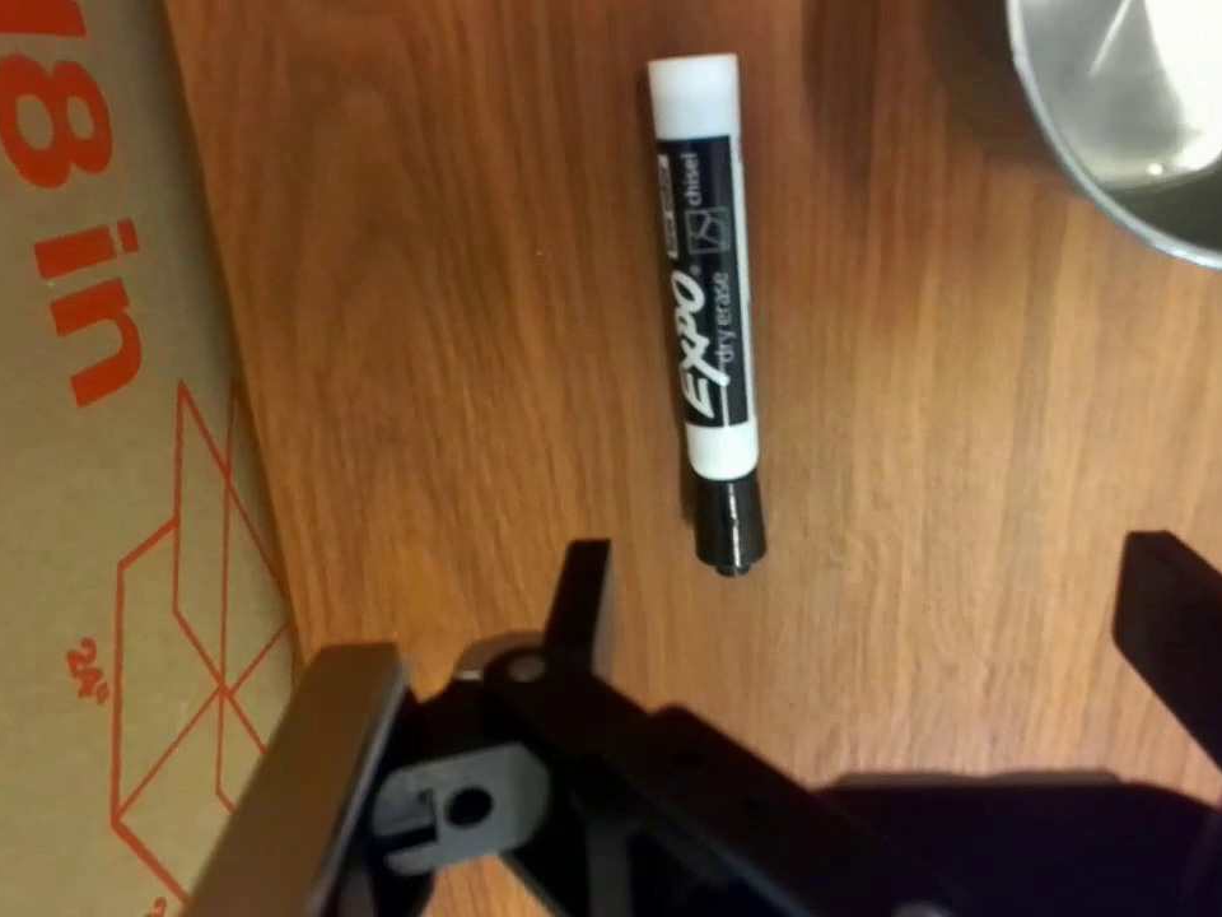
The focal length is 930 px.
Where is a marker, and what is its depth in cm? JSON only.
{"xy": [709, 307], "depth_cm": 20.1}
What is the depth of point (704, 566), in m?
0.247
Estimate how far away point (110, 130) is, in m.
0.193
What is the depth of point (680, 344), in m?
0.210
